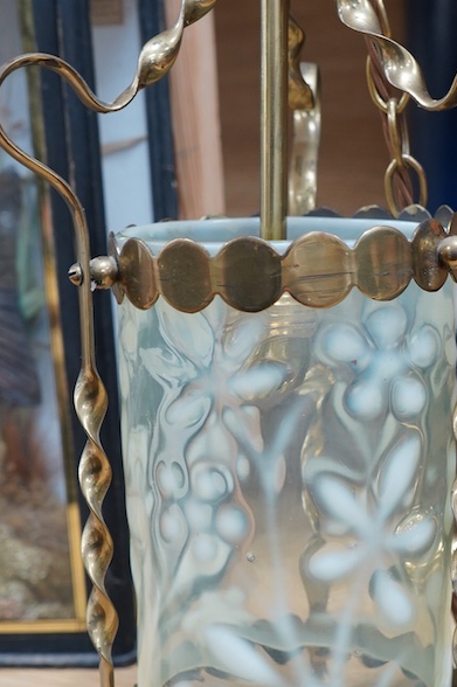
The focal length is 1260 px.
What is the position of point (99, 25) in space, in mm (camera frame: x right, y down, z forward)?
(-61, -152, 618)

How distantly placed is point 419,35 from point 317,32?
5.9 inches

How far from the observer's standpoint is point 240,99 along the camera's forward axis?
112 centimetres

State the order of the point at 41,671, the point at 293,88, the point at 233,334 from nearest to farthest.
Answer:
the point at 233,334 < the point at 293,88 < the point at 41,671

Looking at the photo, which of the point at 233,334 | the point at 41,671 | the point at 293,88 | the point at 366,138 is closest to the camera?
the point at 233,334

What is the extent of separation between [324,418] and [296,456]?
0.02 m

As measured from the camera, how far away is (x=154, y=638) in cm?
46

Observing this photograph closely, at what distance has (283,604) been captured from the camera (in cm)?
43

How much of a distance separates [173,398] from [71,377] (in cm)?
18

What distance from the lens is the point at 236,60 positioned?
44.1 inches

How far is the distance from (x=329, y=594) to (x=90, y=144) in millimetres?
254

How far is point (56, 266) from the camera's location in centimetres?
60

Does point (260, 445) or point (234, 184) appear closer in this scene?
point (260, 445)

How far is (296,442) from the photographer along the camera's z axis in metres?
0.43

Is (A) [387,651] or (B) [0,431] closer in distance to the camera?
(A) [387,651]

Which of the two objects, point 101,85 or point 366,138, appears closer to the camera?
point 101,85

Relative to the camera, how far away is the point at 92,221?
0.58 m

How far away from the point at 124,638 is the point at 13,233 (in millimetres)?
203

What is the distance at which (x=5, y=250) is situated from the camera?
0.61 meters

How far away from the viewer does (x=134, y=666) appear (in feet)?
2.03

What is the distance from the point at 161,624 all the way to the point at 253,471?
2.8 inches

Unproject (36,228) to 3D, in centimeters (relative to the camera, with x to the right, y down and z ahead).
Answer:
(-9, -5, 60)

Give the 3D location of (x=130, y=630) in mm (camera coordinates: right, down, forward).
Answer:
(-48, 141, 615)
